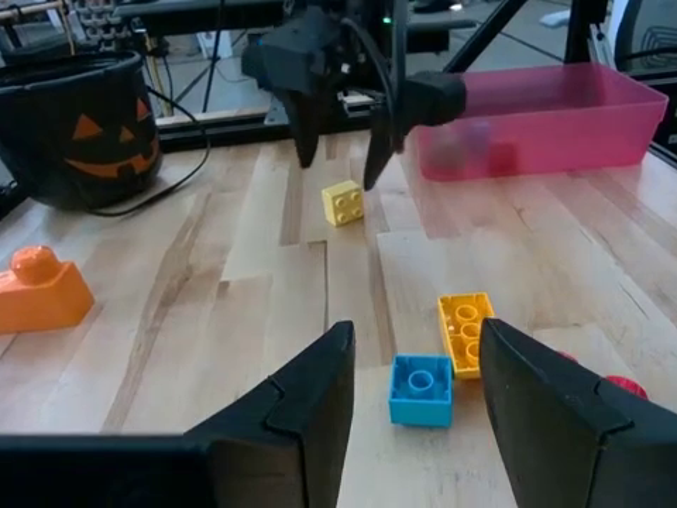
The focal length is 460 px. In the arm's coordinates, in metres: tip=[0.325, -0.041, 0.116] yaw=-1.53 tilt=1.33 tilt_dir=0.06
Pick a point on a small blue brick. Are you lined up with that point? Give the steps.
Small blue brick: at (421, 397)
Going straight down, the gripper lands: below the image
Error right in the image ≈ 0.002 m
Error up in the image ≈ 0.073 m
Image right, in the arm's axes = (cos(yaw), sin(yaw)) = (cos(-1.53), sin(-1.53)) = (0.041, -0.999)
Image up, in the arm's axes = (-sin(yaw), cos(yaw)) = (0.999, 0.041)
Move = error right × image right + error up × image up = 0.002 × (0.041, -0.999) + 0.073 × (0.999, 0.041) = (0.073, 0.001) m
Target = tip + move = (0.325, -0.041) + (0.073, 0.001) = (0.398, -0.040) m
Length of the move = √(0.073² + 0.001²) = 0.073 m
Lined up (within 0.02 m)? 0.073 ≥ 0.02, so no
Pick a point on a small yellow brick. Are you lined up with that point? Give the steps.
Small yellow brick: at (342, 196)
Going straight down, the gripper lands: below the image
Error right in the image ≈ -0.053 m
Error up in the image ≈ 0.295 m
Image right, in the arm's axes = (cos(yaw), sin(yaw)) = (cos(-1.53), sin(-1.53)) = (0.041, -0.999)
Image up, in the arm's axes = (-sin(yaw), cos(yaw)) = (0.999, 0.041)
Move = error right × image right + error up × image up = -0.053 × (0.041, -0.999) + 0.295 × (0.999, 0.041) = (0.293, 0.065) m
Target = tip + move = (0.325, -0.041) + (0.293, 0.065) = (0.618, 0.024) m
Length of the move = √(0.293² + 0.065²) = 0.300 m
Lined up (within 0.02 m)? 0.300 ≥ 0.02, so no
